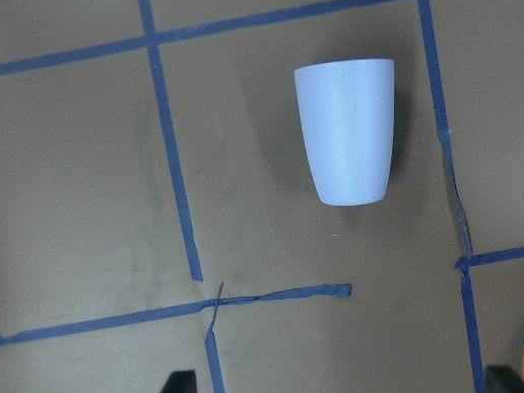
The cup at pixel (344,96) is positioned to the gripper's right.
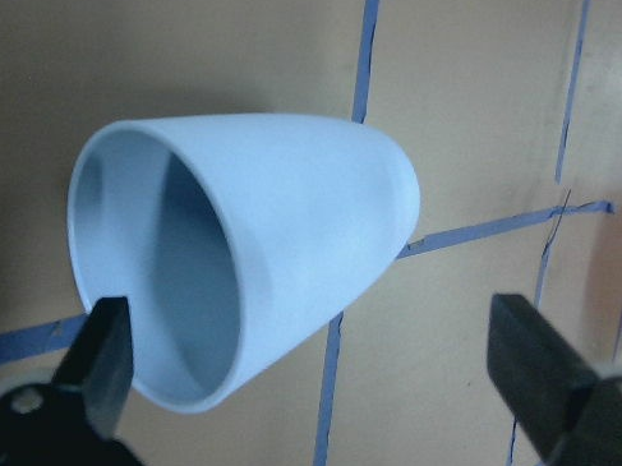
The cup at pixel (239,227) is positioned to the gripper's left.
